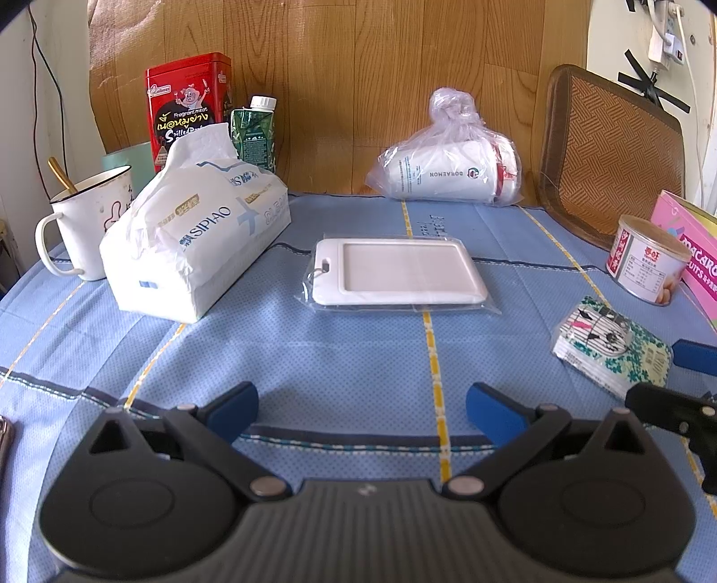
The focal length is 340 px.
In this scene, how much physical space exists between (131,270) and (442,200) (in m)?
0.318

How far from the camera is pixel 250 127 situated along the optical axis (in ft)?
0.943

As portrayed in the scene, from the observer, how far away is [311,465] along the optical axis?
120 millimetres

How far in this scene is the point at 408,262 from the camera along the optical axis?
21.1cm

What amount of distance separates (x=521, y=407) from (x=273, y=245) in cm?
22.0

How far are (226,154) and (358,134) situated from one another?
0.226 meters

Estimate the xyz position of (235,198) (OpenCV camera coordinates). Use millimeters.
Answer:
(-91, -75, 210)

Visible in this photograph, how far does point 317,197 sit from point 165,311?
23.7 centimetres

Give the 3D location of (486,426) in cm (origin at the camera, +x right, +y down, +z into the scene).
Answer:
(4.5, 4.5, 11.4)

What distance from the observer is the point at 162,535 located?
0.128 ft

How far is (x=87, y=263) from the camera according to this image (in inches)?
8.30

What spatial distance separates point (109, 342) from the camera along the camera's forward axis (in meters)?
0.166

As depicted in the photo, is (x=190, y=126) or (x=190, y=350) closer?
(x=190, y=350)

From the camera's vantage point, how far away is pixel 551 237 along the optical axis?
30.2 cm

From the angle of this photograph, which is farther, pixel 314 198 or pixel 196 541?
pixel 314 198

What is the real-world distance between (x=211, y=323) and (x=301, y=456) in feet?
0.332

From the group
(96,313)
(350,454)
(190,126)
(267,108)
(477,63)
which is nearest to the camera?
(350,454)

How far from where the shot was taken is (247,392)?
0.401 feet

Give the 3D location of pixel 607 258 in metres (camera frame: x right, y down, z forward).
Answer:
(0.234, -0.047, 0.259)

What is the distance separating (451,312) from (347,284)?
2.57 inches

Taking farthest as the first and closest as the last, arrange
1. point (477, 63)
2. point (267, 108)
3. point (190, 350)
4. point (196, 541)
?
point (477, 63), point (267, 108), point (190, 350), point (196, 541)

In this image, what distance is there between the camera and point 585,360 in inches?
5.83

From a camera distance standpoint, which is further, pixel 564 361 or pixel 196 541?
pixel 564 361
